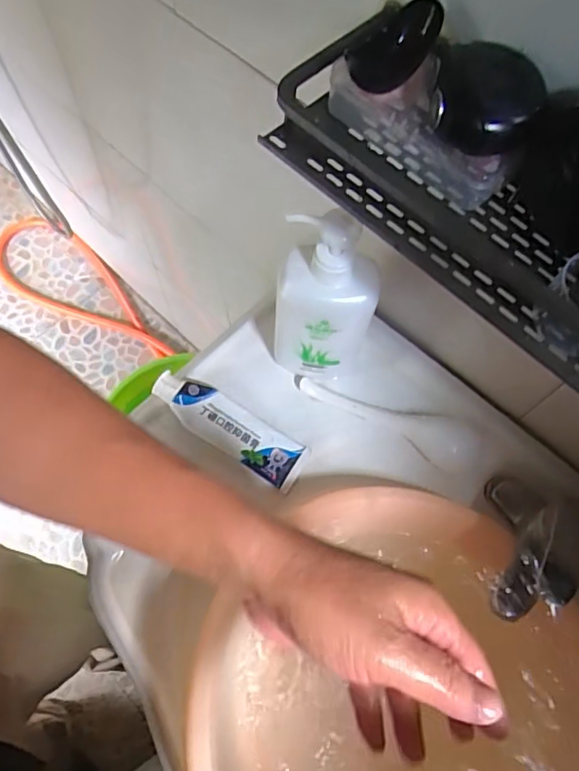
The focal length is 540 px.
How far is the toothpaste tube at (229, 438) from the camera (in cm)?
56.5
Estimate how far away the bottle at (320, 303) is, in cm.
50.5
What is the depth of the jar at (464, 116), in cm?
32.0
